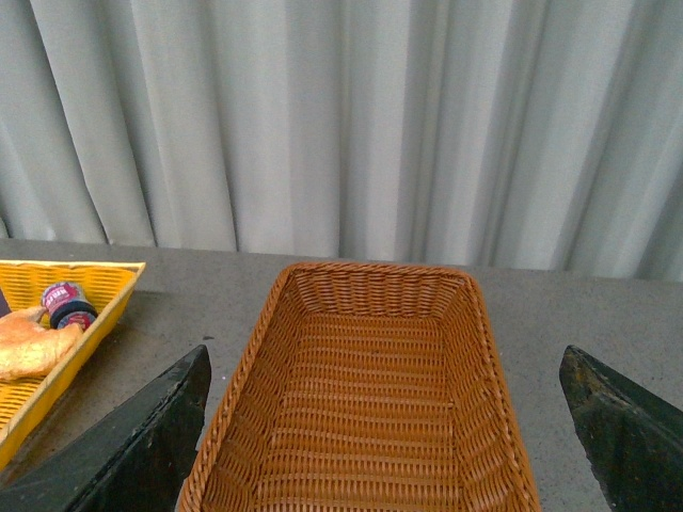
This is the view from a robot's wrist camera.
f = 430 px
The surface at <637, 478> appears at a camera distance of 7 cm.
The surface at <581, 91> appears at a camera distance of 55 cm.
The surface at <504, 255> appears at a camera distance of 71 cm.
